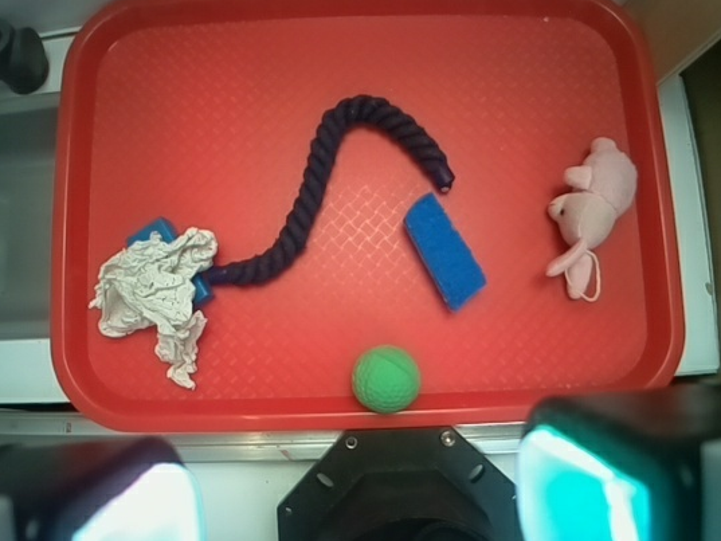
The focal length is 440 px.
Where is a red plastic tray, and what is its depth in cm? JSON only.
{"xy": [360, 59], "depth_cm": 30.1}
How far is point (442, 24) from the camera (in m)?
0.304
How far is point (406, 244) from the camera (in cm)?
29.2
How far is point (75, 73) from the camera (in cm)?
28.5
